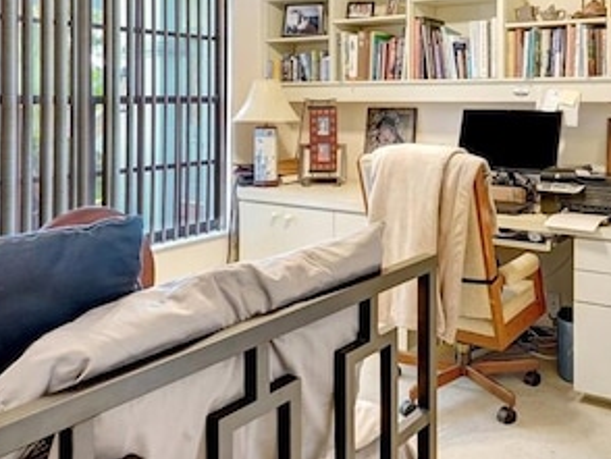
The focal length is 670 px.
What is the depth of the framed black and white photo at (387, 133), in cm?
387.1
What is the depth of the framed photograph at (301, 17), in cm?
404.7
